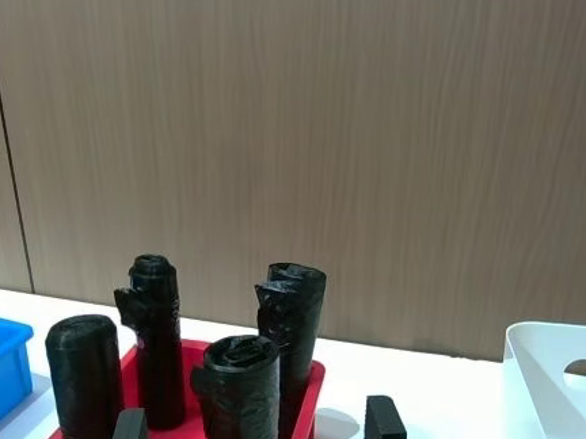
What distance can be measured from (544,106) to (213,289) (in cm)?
40.7

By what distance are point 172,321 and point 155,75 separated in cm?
29.7

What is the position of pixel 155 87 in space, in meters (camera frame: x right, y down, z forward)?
(-0.156, -0.149, 0.599)

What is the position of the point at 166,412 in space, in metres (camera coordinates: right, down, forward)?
(-0.113, 0.173, 0.461)

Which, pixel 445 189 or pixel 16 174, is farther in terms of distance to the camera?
pixel 16 174

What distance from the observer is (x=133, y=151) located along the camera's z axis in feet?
2.062

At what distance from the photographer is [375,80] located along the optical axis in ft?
1.785

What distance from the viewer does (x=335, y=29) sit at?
538 millimetres

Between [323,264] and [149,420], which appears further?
[323,264]

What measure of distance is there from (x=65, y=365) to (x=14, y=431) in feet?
0.704

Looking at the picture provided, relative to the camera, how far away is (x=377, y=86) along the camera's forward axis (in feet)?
1.788

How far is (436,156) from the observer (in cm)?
55.1

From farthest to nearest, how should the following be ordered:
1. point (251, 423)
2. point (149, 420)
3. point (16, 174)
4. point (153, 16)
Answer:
point (16, 174) > point (153, 16) > point (149, 420) > point (251, 423)

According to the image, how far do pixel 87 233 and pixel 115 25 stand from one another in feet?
0.855

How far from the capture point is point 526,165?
1.753 feet

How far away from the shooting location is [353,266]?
607 mm

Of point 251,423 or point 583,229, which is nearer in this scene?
point 251,423

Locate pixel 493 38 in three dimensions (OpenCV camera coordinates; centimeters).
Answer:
(17.9, -16.3, 50.9)

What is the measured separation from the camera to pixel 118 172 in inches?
25.25

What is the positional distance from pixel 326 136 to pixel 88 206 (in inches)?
12.47

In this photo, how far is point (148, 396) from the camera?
0.455m

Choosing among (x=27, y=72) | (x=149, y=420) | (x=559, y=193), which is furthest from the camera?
(x=27, y=72)

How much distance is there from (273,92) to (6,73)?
34.0 cm
